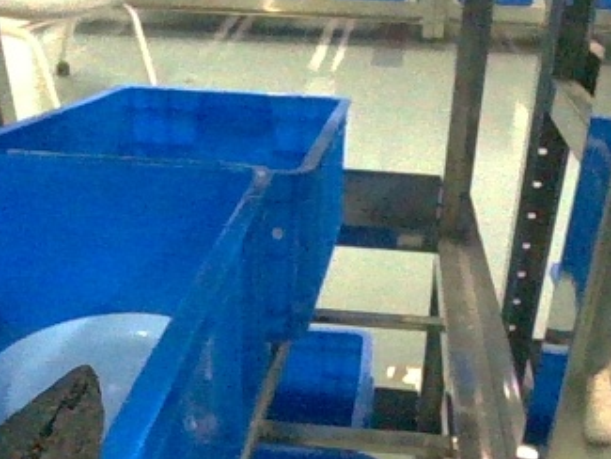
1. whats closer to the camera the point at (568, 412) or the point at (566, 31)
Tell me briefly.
The nearer one is the point at (568, 412).
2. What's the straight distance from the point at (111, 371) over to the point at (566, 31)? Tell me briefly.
63.0 cm or so.
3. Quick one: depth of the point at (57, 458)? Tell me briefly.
8.7 cm or so.
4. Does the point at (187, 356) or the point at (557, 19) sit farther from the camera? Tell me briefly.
The point at (557, 19) is the more distant one.
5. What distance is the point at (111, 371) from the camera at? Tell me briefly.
Its depth is about 60.5 cm.
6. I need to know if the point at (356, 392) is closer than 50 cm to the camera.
No
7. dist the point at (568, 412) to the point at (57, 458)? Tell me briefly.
Just about 20.6 cm.
